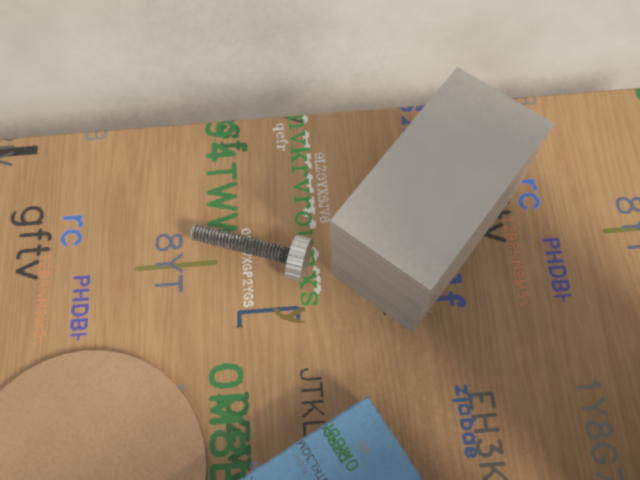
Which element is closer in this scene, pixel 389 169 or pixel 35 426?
pixel 389 169

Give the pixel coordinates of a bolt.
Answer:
(260, 248)

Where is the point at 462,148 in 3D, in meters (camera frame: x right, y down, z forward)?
(0.053, -0.034, 0.245)

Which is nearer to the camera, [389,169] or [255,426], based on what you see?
[389,169]

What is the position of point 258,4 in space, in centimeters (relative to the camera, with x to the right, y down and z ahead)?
(-3.0, -11.5, 32.4)

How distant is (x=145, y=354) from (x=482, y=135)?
164 millimetres

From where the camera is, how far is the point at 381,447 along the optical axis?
240 millimetres

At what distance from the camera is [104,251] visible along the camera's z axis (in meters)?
0.30

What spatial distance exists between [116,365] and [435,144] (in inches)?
6.21

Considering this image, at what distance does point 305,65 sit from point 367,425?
21.1 cm

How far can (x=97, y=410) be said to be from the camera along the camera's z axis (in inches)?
10.62

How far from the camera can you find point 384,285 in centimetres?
25.5

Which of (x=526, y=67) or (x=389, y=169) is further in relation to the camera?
(x=526, y=67)

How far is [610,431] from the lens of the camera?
0.870 feet

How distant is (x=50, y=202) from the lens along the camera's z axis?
1.016ft

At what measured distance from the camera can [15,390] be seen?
10.78 inches

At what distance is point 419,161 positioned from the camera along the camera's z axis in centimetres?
24.4

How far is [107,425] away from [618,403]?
207 mm
